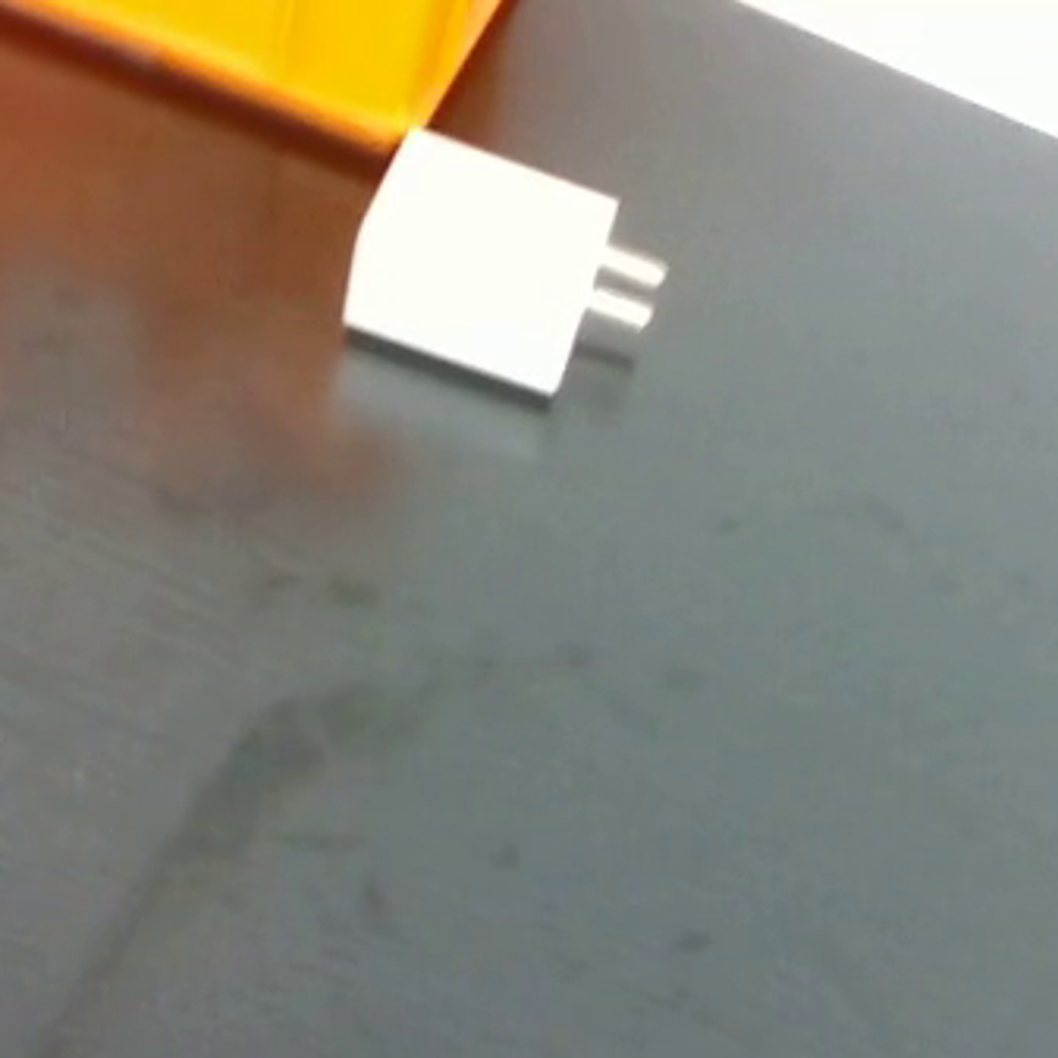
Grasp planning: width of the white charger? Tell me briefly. About 5.0 cm across.
